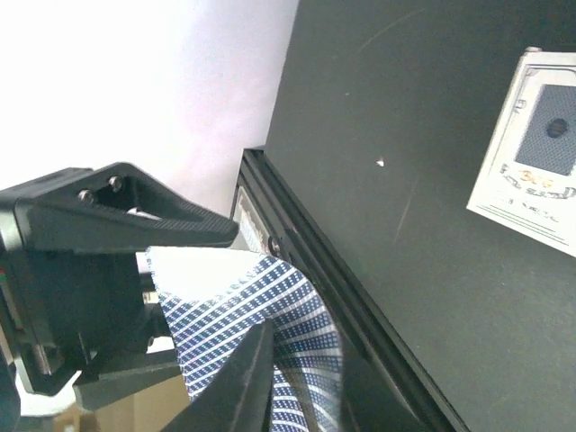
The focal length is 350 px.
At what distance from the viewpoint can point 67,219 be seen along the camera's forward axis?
0.136m

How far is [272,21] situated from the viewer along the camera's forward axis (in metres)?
0.514

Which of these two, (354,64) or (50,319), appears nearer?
(50,319)

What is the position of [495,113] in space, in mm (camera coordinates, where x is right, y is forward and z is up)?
(131, 217, 64)

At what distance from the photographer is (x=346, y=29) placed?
353 mm

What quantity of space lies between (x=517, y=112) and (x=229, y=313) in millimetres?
184

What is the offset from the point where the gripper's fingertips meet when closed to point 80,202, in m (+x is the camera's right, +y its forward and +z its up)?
(-0.086, 0.048, 0.039)

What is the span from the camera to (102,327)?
0.571 feet

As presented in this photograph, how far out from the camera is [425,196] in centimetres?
26.9

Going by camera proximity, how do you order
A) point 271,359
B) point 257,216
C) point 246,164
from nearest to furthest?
point 271,359
point 257,216
point 246,164

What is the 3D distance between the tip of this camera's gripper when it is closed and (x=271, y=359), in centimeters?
1.6

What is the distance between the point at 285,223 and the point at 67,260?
1.099 ft

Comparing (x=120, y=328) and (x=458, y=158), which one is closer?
(x=120, y=328)

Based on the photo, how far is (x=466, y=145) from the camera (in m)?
0.236

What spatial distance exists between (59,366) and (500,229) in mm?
254

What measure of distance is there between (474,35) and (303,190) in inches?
9.83

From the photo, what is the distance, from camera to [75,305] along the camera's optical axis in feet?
0.524

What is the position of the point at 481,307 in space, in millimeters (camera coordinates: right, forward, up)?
(129, 228, -59)

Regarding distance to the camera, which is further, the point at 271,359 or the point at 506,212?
the point at 506,212

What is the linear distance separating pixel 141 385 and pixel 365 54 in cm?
31.8

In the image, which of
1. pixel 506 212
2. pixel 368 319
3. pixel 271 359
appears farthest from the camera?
pixel 368 319

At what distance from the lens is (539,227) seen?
0.179 m

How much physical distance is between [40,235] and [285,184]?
1.196ft

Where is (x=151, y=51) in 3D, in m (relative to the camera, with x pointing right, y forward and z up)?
(-0.183, 0.483, 0.229)

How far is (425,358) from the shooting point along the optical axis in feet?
0.893

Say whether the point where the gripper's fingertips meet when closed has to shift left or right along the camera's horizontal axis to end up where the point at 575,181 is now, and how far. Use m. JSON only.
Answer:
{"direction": "right", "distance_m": 0.135}

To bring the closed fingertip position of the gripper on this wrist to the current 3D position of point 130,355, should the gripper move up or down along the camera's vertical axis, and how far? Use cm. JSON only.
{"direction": "down", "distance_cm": 3.3}
